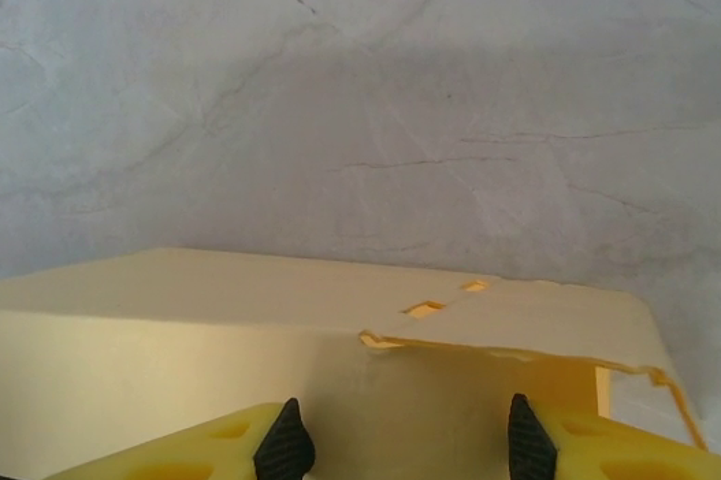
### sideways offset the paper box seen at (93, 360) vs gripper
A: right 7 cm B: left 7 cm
B: left 7 cm

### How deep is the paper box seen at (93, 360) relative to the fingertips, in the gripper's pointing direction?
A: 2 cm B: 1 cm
A: 2 cm

